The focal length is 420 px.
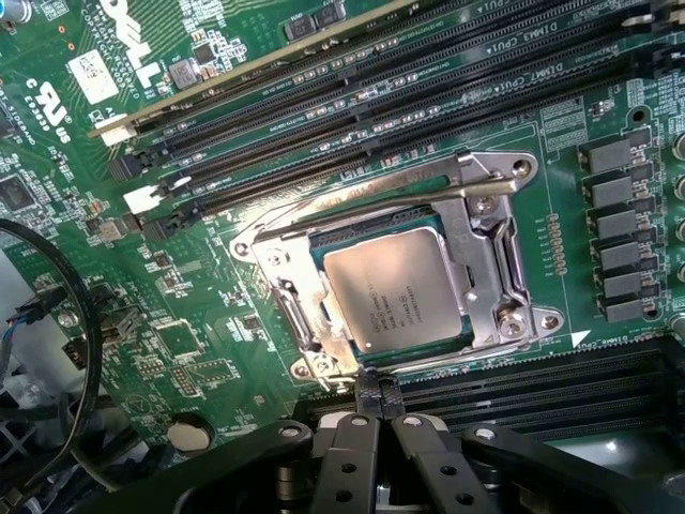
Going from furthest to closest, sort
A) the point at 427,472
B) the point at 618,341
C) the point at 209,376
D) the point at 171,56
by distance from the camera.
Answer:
1. the point at 209,376
2. the point at 618,341
3. the point at 171,56
4. the point at 427,472

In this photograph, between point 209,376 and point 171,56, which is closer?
point 171,56

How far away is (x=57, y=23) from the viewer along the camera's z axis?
0.12 meters

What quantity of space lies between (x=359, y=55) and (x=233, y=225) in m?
0.07

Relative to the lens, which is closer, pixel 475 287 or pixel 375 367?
pixel 475 287

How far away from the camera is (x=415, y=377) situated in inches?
6.46

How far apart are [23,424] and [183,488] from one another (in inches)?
7.66

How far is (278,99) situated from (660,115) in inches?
4.13

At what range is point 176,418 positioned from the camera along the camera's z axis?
191 mm

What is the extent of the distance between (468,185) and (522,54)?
0.04 meters

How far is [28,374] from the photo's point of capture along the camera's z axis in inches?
8.42

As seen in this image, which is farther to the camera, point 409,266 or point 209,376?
point 209,376

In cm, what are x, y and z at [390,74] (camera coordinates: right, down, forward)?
(1.3, -5.1, 11.5)

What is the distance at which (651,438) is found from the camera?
0.16m

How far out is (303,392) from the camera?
0.17 m

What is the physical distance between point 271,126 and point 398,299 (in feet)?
0.22

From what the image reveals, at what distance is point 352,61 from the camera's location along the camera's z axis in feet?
0.38

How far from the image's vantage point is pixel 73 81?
130mm

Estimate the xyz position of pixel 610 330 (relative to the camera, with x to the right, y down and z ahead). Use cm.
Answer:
(9.2, 2.4, 14.3)

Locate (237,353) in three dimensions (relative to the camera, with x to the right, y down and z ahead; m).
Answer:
(-0.043, 0.037, 0.171)

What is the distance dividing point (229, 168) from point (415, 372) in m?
0.10

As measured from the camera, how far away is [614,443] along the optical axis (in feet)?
0.54

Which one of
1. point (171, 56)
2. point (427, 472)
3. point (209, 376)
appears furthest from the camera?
point (209, 376)
